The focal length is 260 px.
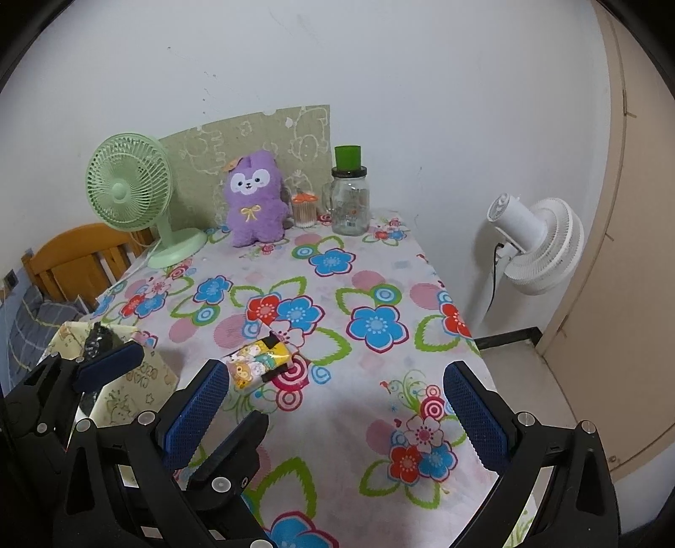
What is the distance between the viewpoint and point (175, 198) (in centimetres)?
58.2

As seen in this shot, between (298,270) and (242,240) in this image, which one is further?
(242,240)

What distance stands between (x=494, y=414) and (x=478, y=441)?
0.043 feet

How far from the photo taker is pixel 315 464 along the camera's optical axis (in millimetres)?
200

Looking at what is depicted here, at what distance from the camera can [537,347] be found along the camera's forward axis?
1040 millimetres

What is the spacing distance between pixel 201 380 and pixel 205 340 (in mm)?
275

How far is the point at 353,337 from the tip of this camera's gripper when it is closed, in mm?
197

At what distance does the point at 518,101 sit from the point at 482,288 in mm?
662

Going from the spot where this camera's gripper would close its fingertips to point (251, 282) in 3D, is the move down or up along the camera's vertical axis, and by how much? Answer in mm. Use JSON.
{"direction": "up", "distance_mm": 48}

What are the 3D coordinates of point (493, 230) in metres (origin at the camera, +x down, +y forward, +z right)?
(-0.185, 0.702, 0.503)

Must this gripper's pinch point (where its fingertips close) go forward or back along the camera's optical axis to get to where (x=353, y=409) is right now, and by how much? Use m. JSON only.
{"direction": "forward", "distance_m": 0.116}

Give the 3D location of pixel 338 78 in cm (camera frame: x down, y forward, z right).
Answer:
(-47.5, 44.5, 0.6)

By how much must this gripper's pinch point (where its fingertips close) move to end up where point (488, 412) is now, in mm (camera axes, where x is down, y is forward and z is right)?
(6, -59, 51)

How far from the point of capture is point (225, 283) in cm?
43.3

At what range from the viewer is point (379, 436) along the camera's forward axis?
22.0 centimetres

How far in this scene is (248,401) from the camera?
0.841ft

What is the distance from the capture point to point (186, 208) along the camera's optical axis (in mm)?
606

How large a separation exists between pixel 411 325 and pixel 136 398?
0.341 meters

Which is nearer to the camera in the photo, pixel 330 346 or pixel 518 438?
pixel 518 438

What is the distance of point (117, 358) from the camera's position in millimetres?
116

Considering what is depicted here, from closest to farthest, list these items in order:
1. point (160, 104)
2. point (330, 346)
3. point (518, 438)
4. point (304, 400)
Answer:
point (518, 438)
point (304, 400)
point (330, 346)
point (160, 104)

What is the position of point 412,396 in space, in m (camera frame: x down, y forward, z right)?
(0.114, 0.250, 0.082)

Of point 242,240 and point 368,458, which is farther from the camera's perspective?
point 242,240

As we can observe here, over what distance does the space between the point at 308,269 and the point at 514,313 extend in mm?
1007

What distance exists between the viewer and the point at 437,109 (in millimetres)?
490

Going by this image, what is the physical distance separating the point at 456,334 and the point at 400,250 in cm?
21.9

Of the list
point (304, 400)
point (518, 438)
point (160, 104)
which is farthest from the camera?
point (160, 104)
